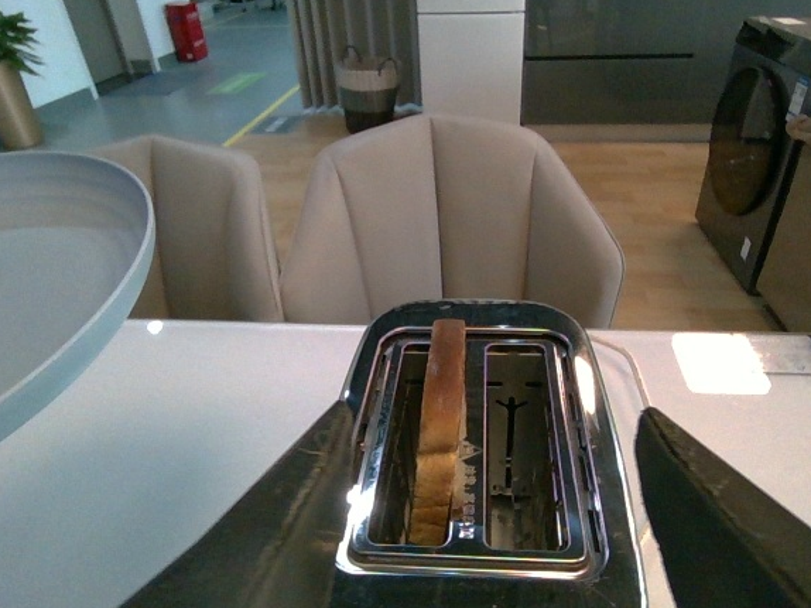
Right or left: which way to slide the gripper toward the bread? Tell me briefly. Going by the photo, left.
The chrome-topped toaster: nearer than 0.4 metres to the end effector's fingertips? Reply YES or NO. YES
My hand camera: how far up or down to the bread from my aim? A rough figure will do. Tell me briefly. 0.12 metres down in the tool frame.
Looking at the image, is the plate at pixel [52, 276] situated on the gripper's left or right? Tell me briefly. Left, I think.
In the direction the gripper is pointing, how far off is the plate? A rough figure will do. Tell me briefly. 0.15 metres or so.
Is the gripper going to be short of the bread even after moving 0.2 metres in the direction it points? Reply YES or NO. NO
